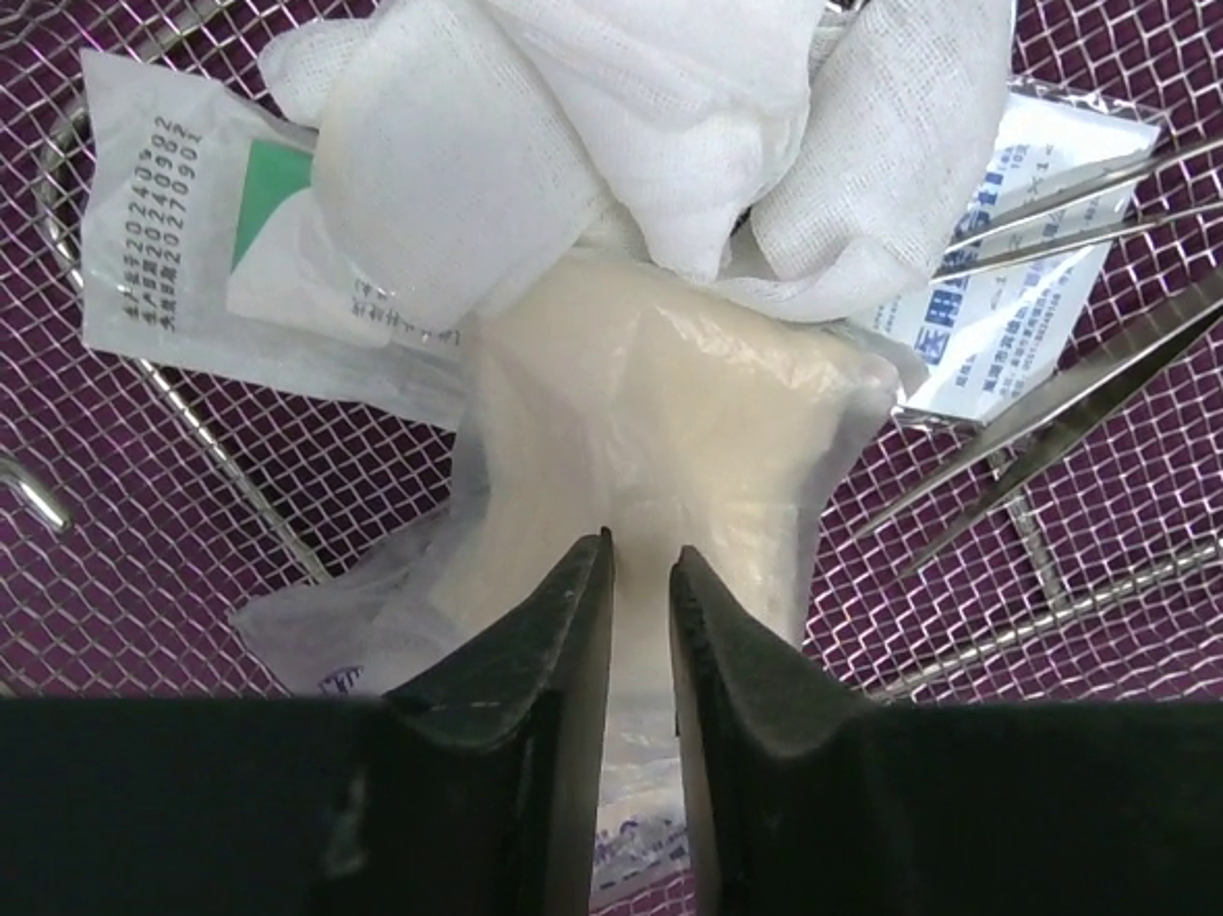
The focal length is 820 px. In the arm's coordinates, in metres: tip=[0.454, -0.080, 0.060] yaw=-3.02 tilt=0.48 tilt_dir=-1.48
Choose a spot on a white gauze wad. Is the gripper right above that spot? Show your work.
White gauze wad: at (674, 54)
Spot straight below the gripper: (638, 538)
Offset right in the picture ≈ 0.006 m
Offset up in the picture ≈ 0.084 m
Picture right, in the arm's axes = (cos(yaw), sin(yaw)) = (cos(-3.02), sin(-3.02)) = (-0.993, -0.121)
Picture up, in the arm's axes = (-sin(yaw), cos(yaw)) = (0.121, -0.993)
Move = offset right × picture right + offset up × picture up = 0.006 × (-0.993, -0.121) + 0.084 × (0.121, -0.993) = (0.004, -0.084) m
New position = tip + move = (0.454, -0.080) + (0.004, -0.084) = (0.458, -0.164) m
Distance to move = √(0.004² + (-0.084)²) = 0.084 m
Lined up (within 0.02 m)? 0.084 ≥ 0.02, so no
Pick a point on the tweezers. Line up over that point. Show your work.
Tweezers: at (1070, 403)
Spot straight below the gripper: (638, 538)
Offset right in the picture ≈ 0.089 m
Offset up in the picture ≈ 0.020 m
Picture right, in the arm's axes = (cos(yaw), sin(yaw)) = (cos(-3.02), sin(-3.02)) = (-0.993, -0.121)
Picture up, in the arm's axes = (-sin(yaw), cos(yaw)) = (0.121, -0.993)
Move = offset right × picture right + offset up × picture up = 0.089 × (-0.993, -0.121) + 0.020 × (0.121, -0.993) = (-0.086, -0.031) m
New position = tip + move = (0.454, -0.080) + (-0.086, -0.031) = (0.368, -0.111) m
Distance to move = √((-0.086)² + (-0.031)²) = 0.091 m
Lined up to begin with (within 0.02 m)? 0.091 ≥ 0.02, so no
